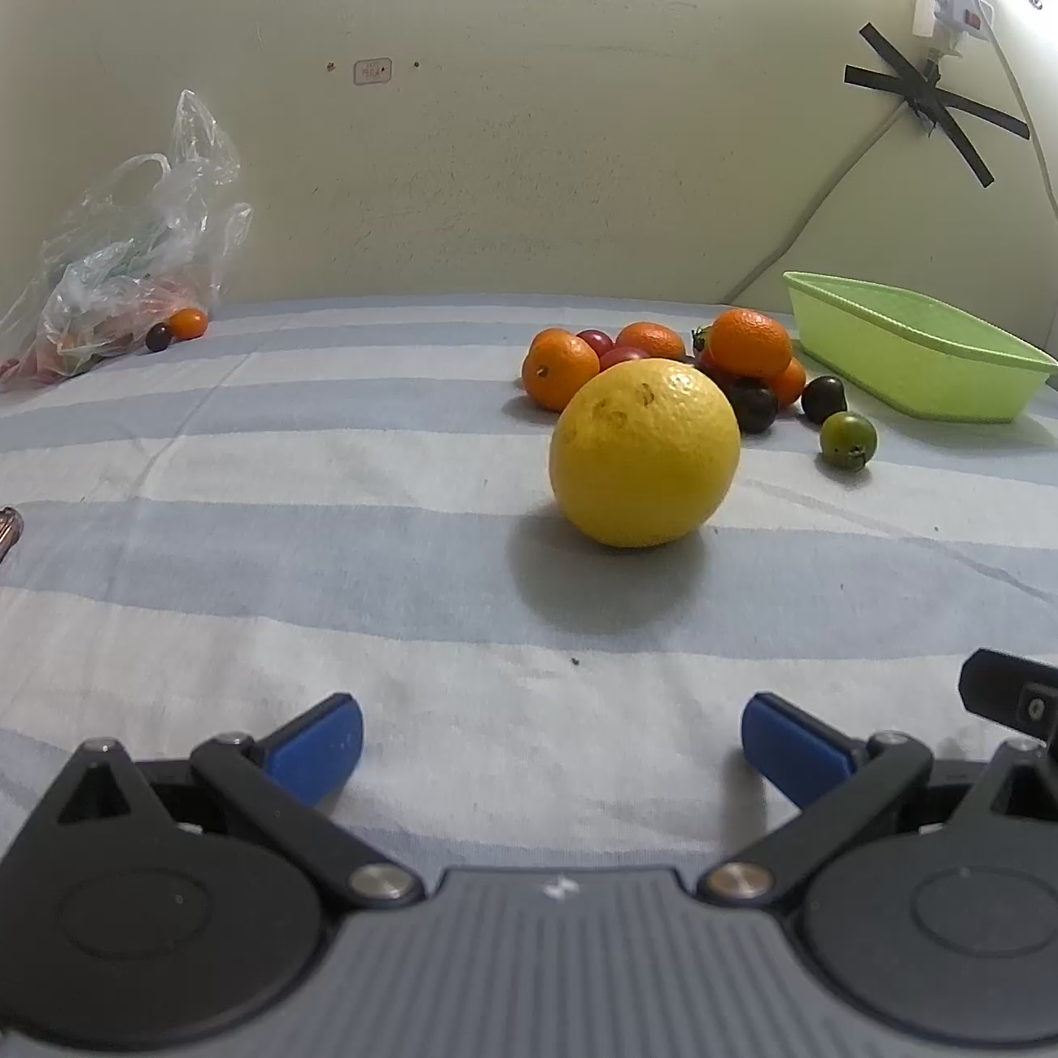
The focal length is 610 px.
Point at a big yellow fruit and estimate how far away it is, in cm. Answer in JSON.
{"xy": [647, 439], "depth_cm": 17.3}
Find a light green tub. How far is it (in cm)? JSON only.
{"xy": [913, 351], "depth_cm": 28.0}
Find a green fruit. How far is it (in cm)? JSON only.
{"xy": [850, 439], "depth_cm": 24.3}
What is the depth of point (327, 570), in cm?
19.2
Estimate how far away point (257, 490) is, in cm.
22.8
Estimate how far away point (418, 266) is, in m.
0.489
